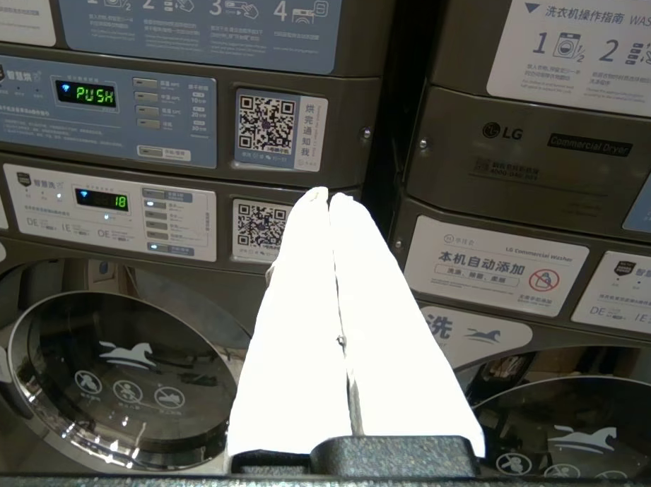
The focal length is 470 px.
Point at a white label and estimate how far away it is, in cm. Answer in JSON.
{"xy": [485, 267], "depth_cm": 55.8}
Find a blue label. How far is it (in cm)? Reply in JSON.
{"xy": [259, 23], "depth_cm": 46.0}
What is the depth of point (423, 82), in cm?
50.4
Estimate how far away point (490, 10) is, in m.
0.42
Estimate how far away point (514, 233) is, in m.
0.53
